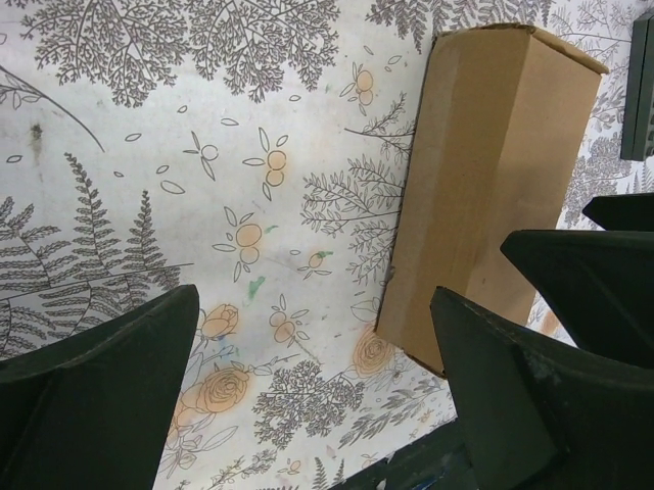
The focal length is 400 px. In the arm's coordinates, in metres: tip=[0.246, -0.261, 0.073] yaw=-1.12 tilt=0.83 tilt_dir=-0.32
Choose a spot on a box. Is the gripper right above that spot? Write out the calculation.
Box: at (509, 91)
Where the gripper would land: (248, 258)
Gap right in the image ≈ 0.110 m
Gap up in the image ≈ 0.076 m
Image right, in the arm's axes = (cos(yaw), sin(yaw)) = (cos(-1.12), sin(-1.12)) = (0.436, -0.900)
Image up, in the arm's axes = (-sin(yaw), cos(yaw)) = (0.900, 0.436)
Move = gap right * image right + gap up * image up = 0.110 * (0.436, -0.900) + 0.076 * (0.900, 0.436) = (0.116, -0.066) m
Target = tip + move = (0.246, -0.261) + (0.116, -0.066) = (0.362, -0.327) m
Distance to move = sqrt(0.116^2 + (-0.066)^2) = 0.133 m
Lined up (within 0.02 m)? 0.133 >= 0.02, so no
